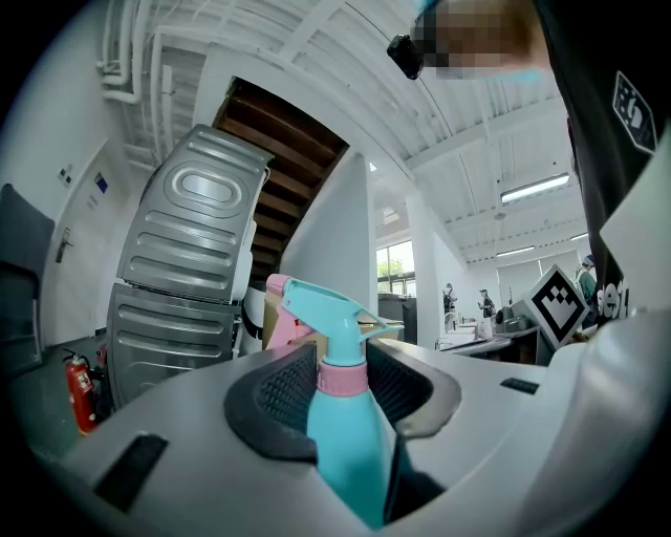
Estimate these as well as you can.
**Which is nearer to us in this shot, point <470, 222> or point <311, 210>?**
point <311, 210>

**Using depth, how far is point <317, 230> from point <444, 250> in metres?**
4.5

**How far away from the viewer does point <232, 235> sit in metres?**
0.6

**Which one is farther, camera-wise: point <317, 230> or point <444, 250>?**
point <444, 250>

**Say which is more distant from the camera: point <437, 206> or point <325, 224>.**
point <437, 206>

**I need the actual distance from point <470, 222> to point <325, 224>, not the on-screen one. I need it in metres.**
2.9

